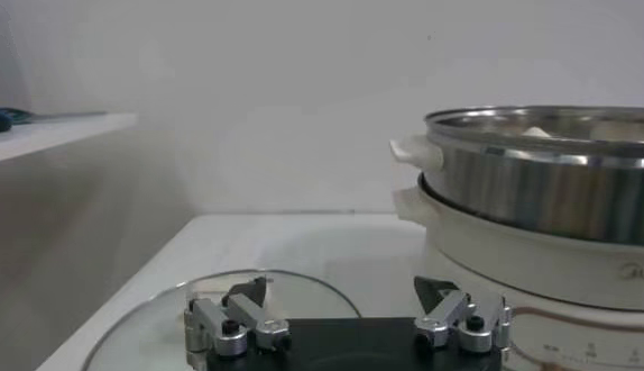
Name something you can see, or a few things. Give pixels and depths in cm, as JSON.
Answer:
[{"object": "cover", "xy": [163, 336], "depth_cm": 40.1}]

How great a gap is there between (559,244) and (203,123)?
62.2 centimetres

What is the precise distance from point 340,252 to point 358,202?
0.178 metres

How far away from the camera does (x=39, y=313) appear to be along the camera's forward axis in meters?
0.877

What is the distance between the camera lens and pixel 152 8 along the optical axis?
65.6 centimetres

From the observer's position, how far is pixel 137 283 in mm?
513

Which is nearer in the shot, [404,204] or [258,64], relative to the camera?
[404,204]

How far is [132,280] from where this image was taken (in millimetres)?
521

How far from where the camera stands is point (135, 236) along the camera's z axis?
798 mm

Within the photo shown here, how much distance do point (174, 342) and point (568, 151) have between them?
1.342 feet

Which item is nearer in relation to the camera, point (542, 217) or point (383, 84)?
point (542, 217)

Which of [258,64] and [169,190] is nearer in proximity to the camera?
[258,64]

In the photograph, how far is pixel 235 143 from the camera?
0.722 m

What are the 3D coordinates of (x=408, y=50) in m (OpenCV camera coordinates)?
(0.152, -0.236, 0.650)

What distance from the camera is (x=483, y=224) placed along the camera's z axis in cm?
30.8

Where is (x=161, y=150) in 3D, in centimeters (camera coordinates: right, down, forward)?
(-32.1, -7.0, 73.5)

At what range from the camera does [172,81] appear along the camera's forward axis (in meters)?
0.693

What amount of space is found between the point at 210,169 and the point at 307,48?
0.983 feet
